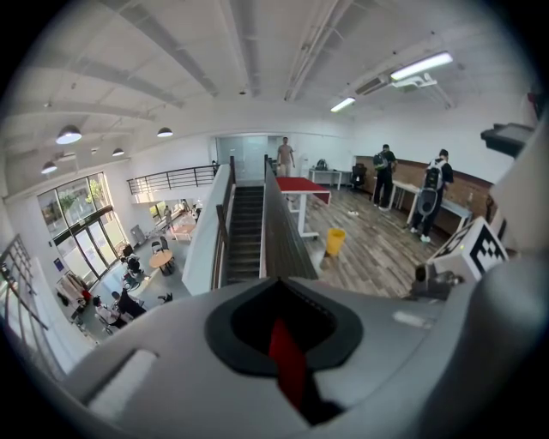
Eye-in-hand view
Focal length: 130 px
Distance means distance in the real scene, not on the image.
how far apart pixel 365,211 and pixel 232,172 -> 403 cm
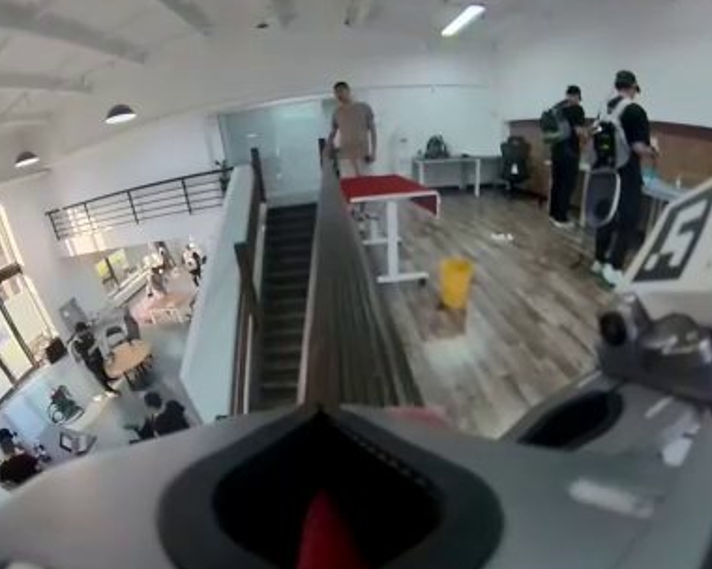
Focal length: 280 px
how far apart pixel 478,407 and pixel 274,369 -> 281 cm
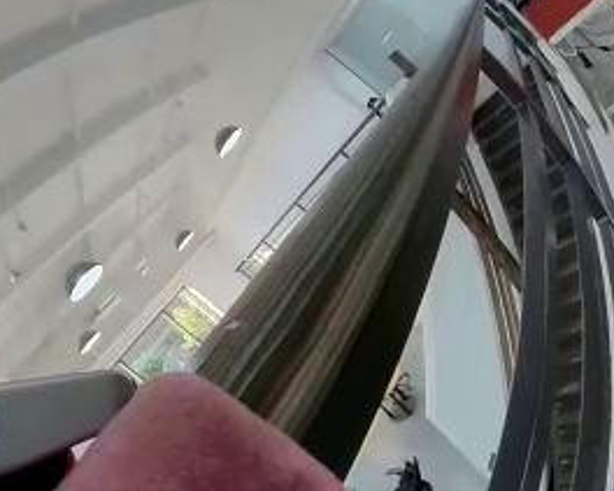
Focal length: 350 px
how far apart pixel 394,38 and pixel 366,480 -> 604 cm
